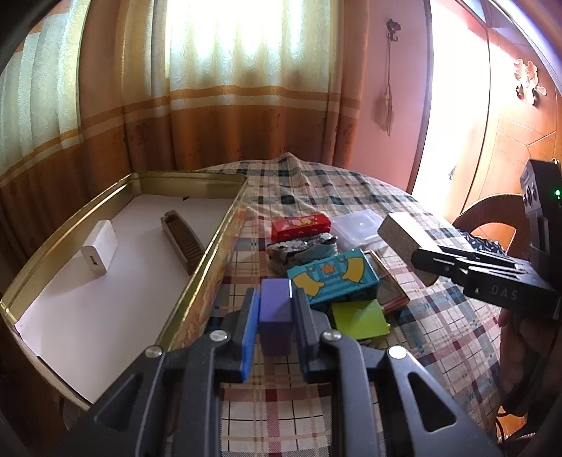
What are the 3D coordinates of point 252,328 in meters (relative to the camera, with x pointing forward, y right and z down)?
(0.089, -0.010, 0.039)

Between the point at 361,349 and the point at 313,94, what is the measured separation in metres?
0.73

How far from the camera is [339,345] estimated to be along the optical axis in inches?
2.77

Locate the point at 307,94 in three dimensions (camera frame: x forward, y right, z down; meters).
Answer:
(0.586, 0.109, -0.483)

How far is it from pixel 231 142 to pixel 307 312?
2.123 ft

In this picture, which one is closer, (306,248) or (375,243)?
(306,248)

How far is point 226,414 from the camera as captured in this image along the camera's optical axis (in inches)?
3.87

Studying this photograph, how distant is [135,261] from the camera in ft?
0.61

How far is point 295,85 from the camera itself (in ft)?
1.94

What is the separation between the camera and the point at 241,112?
0.58 meters

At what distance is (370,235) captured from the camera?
0.22 metres

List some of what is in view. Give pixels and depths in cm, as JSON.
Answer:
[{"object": "white adapter", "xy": [99, 250], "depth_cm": 15.6}, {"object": "brown comb", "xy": [183, 242], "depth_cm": 19.5}, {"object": "purple block", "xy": [276, 318], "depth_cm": 10.0}]

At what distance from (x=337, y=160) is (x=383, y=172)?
14.86 inches

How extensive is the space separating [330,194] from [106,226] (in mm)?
324

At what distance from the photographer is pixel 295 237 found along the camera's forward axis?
21.5cm

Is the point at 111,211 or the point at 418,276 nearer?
the point at 418,276

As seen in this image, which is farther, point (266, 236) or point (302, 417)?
point (266, 236)

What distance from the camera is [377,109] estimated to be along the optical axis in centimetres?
70.9
